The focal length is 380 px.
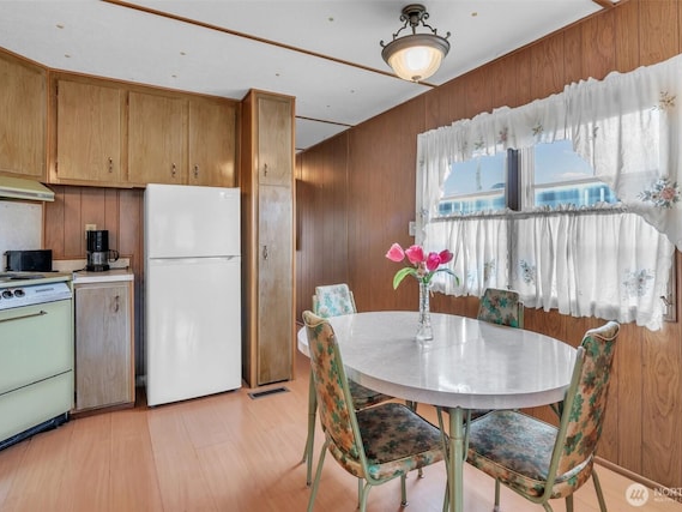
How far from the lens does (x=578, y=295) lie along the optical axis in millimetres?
2140

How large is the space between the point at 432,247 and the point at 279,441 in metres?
1.88

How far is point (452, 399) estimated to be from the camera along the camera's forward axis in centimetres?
116

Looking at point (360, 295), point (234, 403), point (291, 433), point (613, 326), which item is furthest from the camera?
point (360, 295)

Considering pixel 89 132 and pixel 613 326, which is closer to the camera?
pixel 613 326

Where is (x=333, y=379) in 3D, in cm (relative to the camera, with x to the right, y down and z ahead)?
(-2, 43, 131)

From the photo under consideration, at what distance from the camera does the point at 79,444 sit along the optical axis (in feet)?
7.92

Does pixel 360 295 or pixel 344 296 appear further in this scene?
pixel 360 295

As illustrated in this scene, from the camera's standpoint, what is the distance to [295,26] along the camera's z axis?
2275mm

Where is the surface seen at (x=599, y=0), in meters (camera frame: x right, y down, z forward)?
(1.35, -1.33, 1.94)

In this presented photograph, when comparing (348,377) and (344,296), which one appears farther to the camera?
(344,296)

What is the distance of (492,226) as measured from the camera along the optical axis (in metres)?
2.66

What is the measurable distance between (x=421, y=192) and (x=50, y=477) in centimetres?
307

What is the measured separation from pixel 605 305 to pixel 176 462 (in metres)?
2.56

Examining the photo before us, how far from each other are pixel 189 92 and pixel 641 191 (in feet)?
11.0

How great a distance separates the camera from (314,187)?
5.31 metres

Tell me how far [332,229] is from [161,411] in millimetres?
2774

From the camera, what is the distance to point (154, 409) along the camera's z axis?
9.56ft

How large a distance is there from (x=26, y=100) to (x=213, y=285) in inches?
72.6

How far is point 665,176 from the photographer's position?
1783mm

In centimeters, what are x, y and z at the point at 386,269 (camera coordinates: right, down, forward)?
(46, 13, 382)

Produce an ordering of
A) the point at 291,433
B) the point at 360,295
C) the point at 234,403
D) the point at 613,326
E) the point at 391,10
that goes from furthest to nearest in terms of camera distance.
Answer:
the point at 360,295 > the point at 234,403 > the point at 291,433 > the point at 391,10 > the point at 613,326

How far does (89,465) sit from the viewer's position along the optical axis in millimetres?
2172
